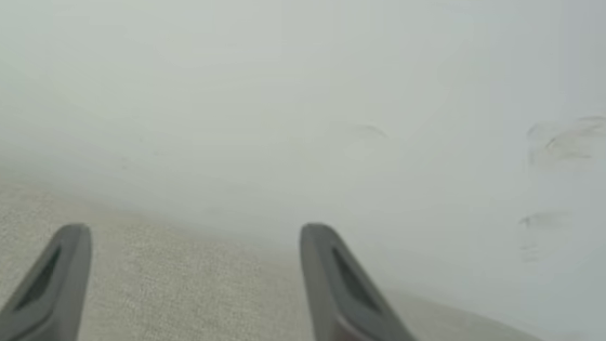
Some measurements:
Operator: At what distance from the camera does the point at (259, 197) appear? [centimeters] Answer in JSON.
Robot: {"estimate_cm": 64.0}
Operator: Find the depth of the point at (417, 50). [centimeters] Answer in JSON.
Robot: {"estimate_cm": 55.7}
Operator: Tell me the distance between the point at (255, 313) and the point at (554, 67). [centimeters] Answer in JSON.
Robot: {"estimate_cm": 37.1}
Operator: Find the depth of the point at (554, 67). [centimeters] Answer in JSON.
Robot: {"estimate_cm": 55.7}
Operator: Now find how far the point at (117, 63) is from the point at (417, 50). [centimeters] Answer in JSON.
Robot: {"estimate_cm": 31.3}
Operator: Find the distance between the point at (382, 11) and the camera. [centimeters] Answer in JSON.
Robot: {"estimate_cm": 54.1}
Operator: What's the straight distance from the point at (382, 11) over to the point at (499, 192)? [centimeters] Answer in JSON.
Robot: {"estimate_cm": 23.2}
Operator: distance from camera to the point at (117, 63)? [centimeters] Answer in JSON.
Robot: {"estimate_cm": 57.5}
